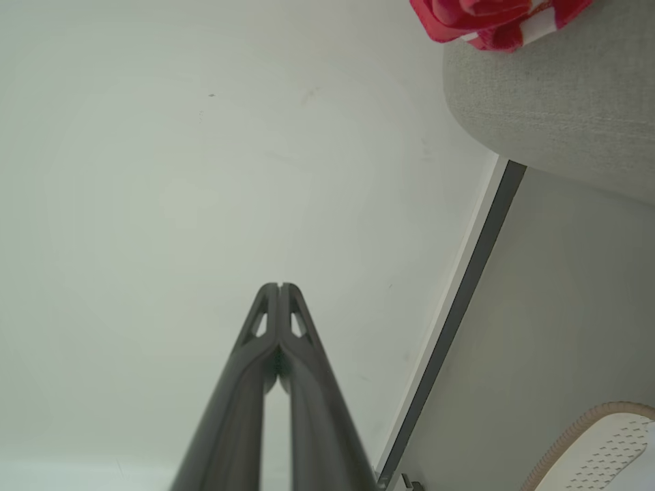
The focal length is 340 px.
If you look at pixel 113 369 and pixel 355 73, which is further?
pixel 113 369

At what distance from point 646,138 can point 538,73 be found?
80 millimetres

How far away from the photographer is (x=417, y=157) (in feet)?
2.120

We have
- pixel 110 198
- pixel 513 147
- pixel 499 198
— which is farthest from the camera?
pixel 499 198

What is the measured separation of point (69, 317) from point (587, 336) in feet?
3.191

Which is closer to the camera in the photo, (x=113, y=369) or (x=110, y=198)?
(x=110, y=198)

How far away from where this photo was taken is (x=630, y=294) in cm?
49.1

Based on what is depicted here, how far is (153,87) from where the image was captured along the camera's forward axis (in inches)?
20.56

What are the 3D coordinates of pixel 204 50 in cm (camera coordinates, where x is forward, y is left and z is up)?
(51.7, 19.3, 30.6)

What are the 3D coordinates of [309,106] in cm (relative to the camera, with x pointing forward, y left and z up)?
(57.8, 3.3, 23.5)

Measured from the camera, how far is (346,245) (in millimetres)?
695

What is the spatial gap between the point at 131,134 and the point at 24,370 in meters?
0.645

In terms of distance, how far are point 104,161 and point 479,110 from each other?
57.6 centimetres

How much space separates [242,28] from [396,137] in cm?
30.8

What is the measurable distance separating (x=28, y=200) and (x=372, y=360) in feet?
2.675

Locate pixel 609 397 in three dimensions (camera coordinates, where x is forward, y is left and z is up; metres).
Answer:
(0.491, -0.402, -0.217)

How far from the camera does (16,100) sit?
0.485 meters

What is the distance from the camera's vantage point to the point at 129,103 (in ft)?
1.718

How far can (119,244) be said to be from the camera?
61.1 cm

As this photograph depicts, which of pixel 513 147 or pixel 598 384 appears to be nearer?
pixel 513 147

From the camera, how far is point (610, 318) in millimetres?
510

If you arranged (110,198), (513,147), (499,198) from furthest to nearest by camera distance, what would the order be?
(499,198) > (110,198) > (513,147)

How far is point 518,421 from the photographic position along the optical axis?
2.091ft
